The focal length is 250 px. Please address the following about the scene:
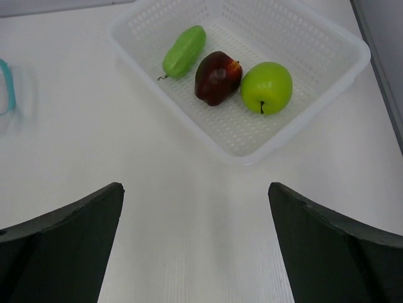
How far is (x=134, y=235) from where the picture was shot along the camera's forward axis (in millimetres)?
378

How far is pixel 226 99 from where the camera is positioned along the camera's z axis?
1.353ft

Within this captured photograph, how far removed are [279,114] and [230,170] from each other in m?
0.130

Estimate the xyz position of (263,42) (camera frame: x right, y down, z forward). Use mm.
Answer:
(118, -210, 466)

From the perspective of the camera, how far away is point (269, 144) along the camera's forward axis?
0.975 ft

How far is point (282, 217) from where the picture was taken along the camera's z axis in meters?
0.127

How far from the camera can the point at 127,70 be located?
501 millimetres

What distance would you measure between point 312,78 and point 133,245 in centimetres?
40.1

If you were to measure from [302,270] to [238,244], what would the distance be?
0.876 feet

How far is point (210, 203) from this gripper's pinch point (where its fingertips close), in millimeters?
241

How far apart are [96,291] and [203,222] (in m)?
0.269

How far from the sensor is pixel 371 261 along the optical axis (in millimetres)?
62

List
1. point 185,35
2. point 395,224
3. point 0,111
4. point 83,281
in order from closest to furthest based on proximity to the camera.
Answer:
1. point 83,281
2. point 395,224
3. point 185,35
4. point 0,111

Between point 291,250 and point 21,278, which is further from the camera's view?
point 291,250

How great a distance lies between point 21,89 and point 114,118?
0.238 metres

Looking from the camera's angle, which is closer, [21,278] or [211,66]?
[21,278]

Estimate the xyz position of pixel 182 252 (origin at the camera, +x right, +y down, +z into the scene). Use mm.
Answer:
(-28, 144, 361)

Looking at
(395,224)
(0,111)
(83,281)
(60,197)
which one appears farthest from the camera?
(0,111)

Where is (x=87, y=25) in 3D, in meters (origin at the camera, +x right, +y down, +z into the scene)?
(-0.264, -0.297, 0.567)

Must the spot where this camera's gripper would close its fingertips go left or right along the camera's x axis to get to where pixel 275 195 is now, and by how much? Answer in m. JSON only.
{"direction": "right", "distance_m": 0.046}

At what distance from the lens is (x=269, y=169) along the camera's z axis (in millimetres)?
392

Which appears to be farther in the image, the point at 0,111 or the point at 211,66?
the point at 0,111

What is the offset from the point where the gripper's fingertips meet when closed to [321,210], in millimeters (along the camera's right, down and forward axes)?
(53, 3, -48)

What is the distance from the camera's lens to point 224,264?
349 millimetres

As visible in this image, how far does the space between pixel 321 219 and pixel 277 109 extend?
317mm

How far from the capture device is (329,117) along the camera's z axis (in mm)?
415

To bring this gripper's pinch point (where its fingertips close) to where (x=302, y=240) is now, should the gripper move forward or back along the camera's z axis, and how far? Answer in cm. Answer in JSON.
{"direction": "back", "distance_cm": 4.6}
